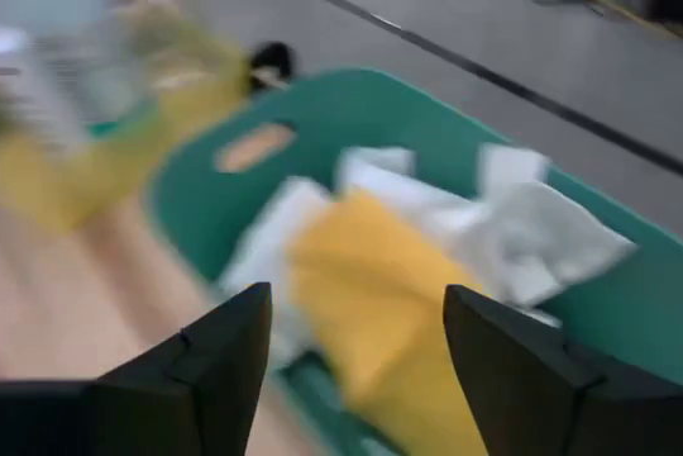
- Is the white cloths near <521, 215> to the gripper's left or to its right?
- Right
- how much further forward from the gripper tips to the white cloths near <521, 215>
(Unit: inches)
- 4.8in
